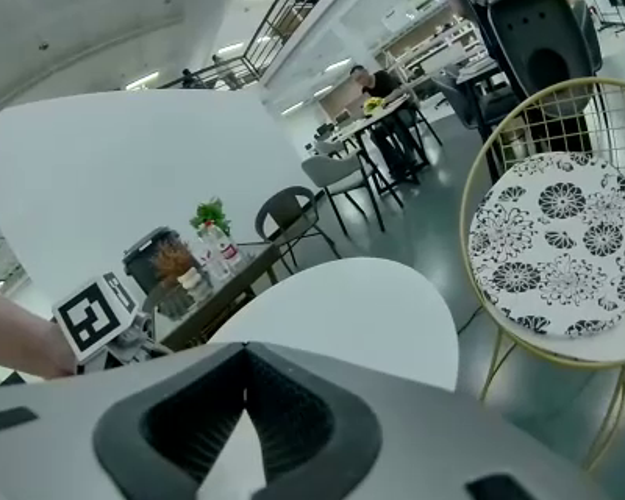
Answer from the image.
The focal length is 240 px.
**How far off is the spot at pixel (319,50) from whoever took this picture in meters? Leave out the unit.**
3.69

**How far off is the spot at pixel (178,202) from whoever took this picture in meters? Leave out the unit.**
2.42

**Given the spot at pixel (458,169) and the spot at pixel (449,110), return the one closer to the camera.**
spot at pixel (458,169)

**How far back from the lens is the spot at pixel (264,38) in meters? Leave out the unit.**
4.14

